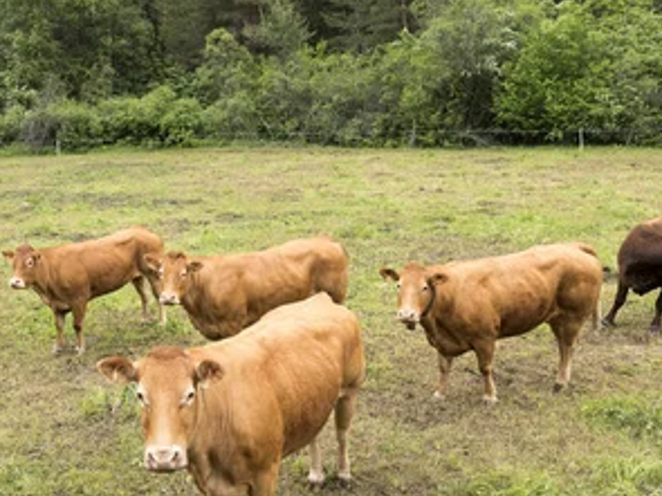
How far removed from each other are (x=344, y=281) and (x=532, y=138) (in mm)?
25677

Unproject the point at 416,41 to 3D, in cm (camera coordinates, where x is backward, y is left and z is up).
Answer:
(-3473, -388, 985)

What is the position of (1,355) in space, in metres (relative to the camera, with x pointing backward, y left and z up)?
(-8.84, 4.34, -1.42)

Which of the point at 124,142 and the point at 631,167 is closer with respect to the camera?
the point at 631,167

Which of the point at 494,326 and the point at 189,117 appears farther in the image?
the point at 189,117

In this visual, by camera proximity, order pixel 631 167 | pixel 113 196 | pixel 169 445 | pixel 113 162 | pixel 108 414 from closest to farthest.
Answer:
pixel 169 445
pixel 108 414
pixel 113 196
pixel 631 167
pixel 113 162

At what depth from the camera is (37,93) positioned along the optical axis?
38011 millimetres

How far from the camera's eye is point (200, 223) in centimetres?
1639

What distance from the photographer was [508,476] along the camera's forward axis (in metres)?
6.29

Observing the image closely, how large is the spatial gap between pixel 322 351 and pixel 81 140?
34.8 metres

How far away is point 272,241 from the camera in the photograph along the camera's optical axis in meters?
14.4

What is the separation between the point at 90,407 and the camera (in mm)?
7283

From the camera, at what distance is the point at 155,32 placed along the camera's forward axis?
1825 inches

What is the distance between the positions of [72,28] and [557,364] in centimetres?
4070

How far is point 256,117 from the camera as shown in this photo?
123 feet

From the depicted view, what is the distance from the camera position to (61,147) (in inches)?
1439

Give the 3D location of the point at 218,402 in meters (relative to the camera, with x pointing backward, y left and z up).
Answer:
(-4.49, 0.73, -0.99)

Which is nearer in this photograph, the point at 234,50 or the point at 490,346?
the point at 490,346

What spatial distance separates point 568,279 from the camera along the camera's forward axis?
26.1 ft

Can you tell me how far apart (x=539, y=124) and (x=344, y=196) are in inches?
611

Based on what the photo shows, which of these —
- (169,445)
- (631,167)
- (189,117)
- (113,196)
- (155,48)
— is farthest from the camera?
(155,48)

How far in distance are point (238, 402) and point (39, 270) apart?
555 cm

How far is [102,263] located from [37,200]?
40.6 ft
